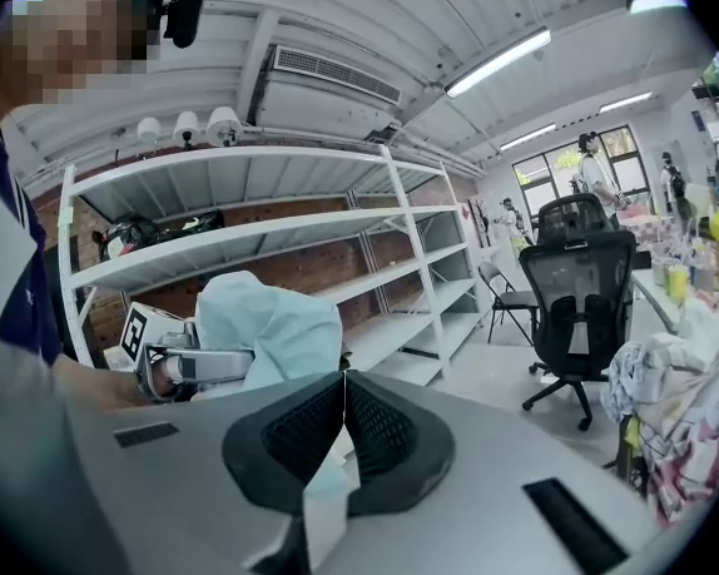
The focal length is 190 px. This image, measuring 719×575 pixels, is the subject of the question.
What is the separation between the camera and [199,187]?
78.0cm

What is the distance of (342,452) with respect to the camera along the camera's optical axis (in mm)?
1020

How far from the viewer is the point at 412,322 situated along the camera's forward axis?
1.408 metres

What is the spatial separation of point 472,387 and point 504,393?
9.38 inches

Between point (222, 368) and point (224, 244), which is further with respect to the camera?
point (224, 244)

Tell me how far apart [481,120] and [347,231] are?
10.720 ft

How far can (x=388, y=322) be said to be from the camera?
155.9 cm

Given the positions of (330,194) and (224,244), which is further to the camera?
(330,194)

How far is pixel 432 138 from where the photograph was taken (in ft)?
8.677

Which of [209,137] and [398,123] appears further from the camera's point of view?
[398,123]

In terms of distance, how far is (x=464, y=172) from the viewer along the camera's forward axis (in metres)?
3.768

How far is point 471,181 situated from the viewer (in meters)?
4.439

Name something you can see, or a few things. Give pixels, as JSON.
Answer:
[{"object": "garment", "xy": [271, 326]}]

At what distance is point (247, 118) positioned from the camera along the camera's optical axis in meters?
1.101

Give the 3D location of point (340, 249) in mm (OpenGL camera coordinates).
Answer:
(-177, 345, -1705)

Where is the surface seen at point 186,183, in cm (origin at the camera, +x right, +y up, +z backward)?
(-91.6, 54.6, -68.7)

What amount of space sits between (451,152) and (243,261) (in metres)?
4.275

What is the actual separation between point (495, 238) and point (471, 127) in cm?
242.8
